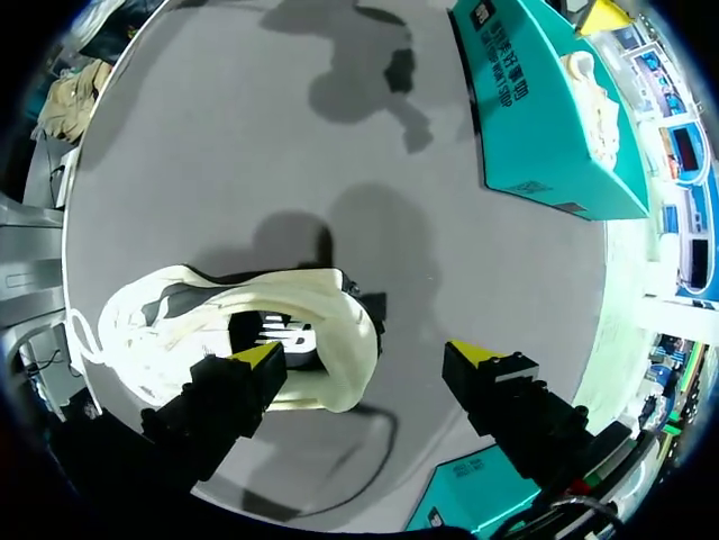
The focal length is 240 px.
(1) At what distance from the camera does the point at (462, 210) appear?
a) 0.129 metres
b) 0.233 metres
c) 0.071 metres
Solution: b
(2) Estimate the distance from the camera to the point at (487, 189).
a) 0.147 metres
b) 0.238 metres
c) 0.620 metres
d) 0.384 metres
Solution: b
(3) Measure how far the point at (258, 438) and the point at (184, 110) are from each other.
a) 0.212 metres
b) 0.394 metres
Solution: b
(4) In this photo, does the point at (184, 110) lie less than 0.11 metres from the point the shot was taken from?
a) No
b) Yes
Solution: a
